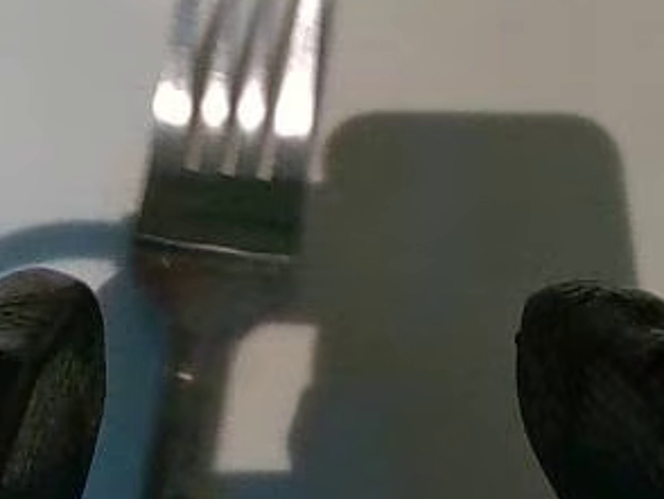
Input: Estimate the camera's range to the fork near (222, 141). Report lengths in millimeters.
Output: 156 millimeters
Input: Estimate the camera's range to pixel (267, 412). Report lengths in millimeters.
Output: 135 millimeters
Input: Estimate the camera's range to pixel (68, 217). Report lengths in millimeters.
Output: 144 millimeters
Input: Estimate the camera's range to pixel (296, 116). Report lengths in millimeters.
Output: 161 millimeters
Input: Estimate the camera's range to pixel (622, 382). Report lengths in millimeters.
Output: 84 millimeters
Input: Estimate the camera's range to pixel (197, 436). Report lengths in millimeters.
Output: 132 millimeters
